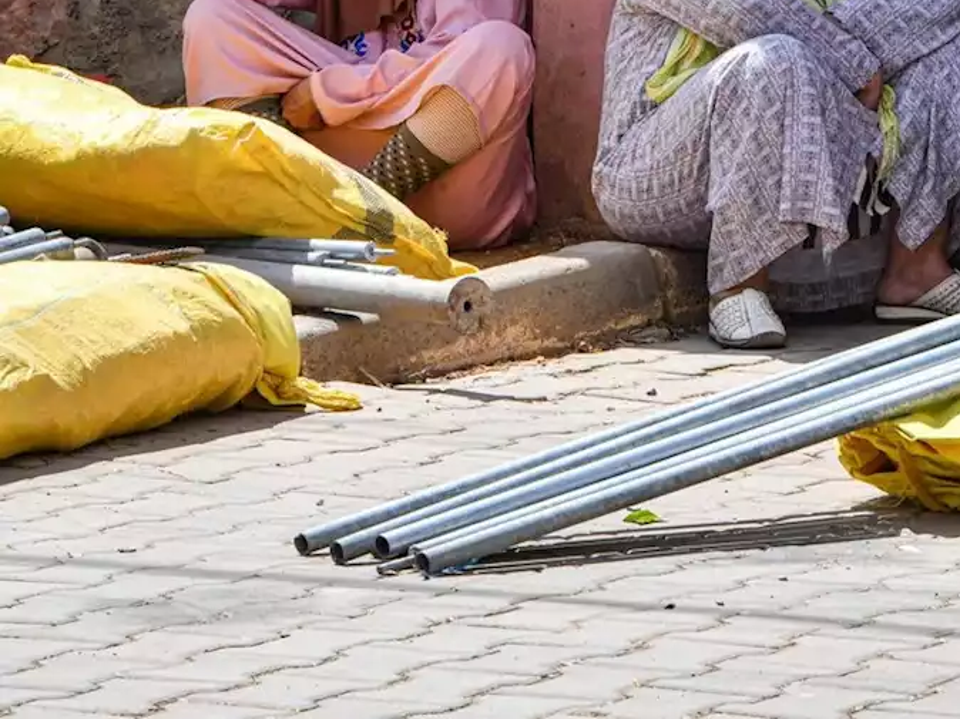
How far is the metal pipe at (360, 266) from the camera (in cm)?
1256.2
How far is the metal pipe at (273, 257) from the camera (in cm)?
1257.8
